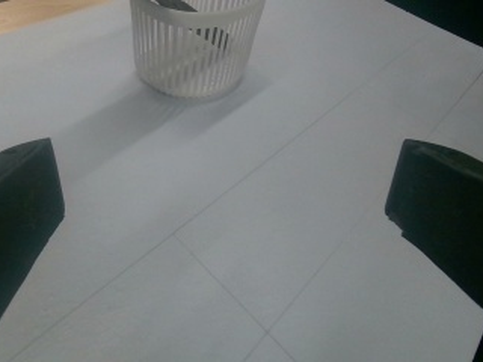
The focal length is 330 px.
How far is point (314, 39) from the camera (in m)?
0.43
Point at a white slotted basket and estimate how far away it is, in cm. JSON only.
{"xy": [190, 46], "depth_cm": 27.3}
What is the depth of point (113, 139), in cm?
28.7
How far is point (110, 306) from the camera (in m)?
0.21
